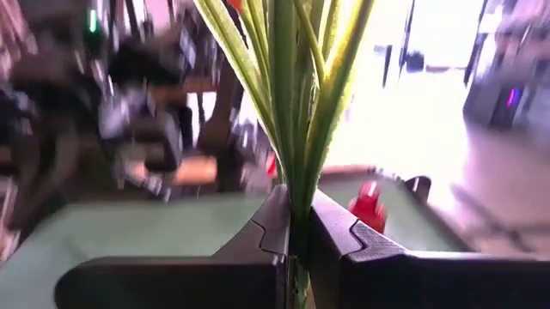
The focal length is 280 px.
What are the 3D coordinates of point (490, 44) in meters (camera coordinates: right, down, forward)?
(2.442, -1.234, 3.130)

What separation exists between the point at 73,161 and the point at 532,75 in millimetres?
4045

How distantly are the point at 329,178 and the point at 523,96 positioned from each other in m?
3.530

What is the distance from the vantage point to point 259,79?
3.72 inches

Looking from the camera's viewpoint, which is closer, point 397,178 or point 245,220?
point 245,220

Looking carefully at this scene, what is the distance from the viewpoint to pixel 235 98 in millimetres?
508

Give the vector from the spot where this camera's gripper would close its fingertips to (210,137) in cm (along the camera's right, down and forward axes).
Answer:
(-12.7, -4.7, 40.6)

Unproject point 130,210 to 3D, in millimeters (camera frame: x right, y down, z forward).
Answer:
(-295, 118, 569)

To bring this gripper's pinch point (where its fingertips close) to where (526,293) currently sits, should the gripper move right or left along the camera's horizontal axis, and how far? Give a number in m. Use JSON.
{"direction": "right", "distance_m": 0.022}

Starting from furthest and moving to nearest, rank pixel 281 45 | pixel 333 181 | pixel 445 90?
pixel 445 90, pixel 333 181, pixel 281 45

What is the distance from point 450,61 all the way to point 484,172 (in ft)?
5.495

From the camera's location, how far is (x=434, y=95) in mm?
3560

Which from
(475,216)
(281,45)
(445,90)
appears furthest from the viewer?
(445,90)

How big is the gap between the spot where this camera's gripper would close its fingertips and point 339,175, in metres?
0.580

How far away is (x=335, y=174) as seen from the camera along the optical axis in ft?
2.203

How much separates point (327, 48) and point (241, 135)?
17.53 inches

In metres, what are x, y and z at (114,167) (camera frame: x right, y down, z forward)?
(-0.146, 0.013, 0.255)

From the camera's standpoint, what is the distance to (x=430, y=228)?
1.666ft

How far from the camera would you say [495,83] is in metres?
3.179

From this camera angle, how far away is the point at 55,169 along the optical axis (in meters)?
0.233

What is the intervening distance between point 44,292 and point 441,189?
7.759 ft

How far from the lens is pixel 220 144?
518 millimetres

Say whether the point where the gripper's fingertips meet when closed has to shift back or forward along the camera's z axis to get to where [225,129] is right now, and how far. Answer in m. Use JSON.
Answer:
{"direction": "forward", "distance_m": 0.402}

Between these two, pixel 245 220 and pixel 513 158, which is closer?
pixel 245 220

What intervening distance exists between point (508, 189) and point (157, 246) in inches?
102.00

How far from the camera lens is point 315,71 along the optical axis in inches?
3.37

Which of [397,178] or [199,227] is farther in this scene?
[397,178]
